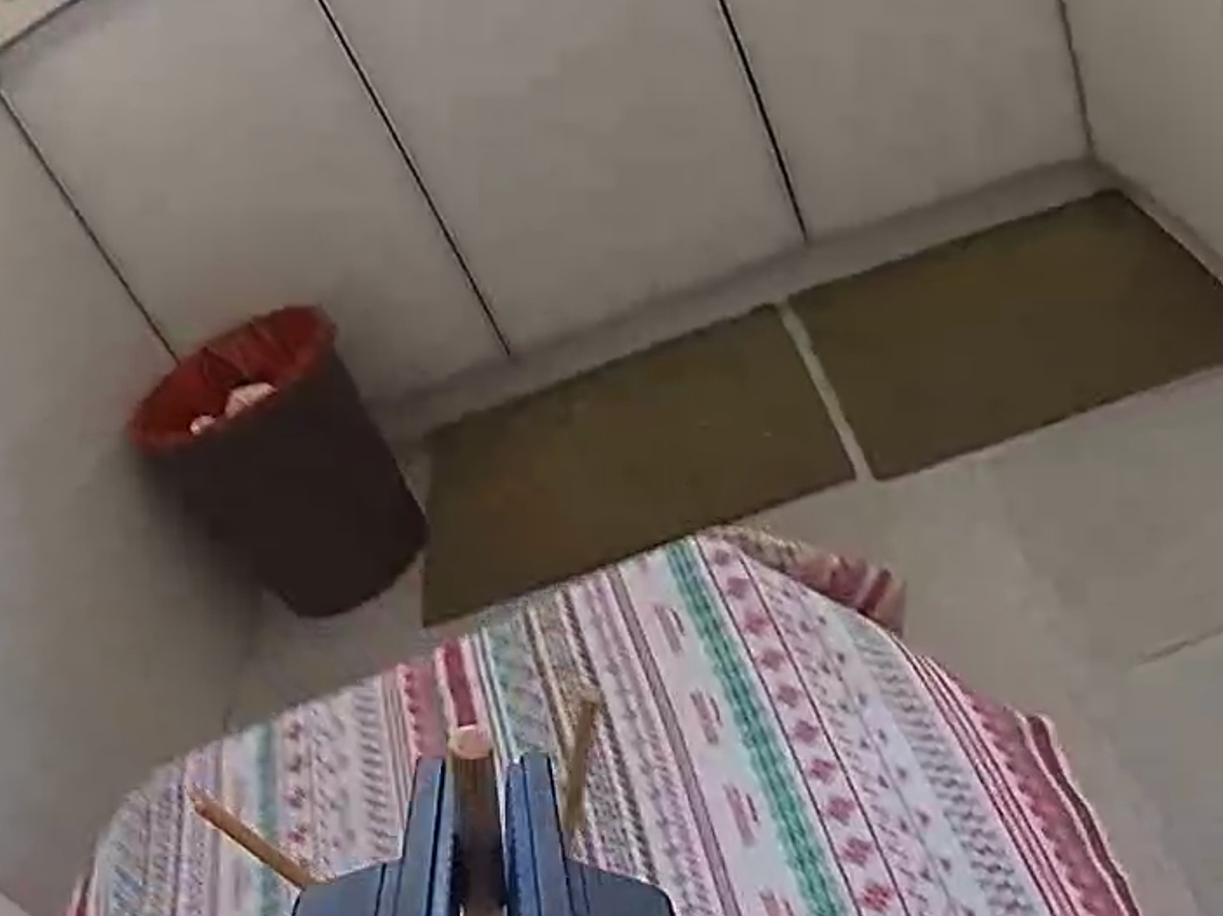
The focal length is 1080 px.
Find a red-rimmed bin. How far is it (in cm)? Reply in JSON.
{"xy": [255, 429], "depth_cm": 109.3}
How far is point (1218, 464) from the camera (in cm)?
84.2
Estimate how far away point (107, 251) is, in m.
1.264
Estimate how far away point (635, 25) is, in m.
1.082
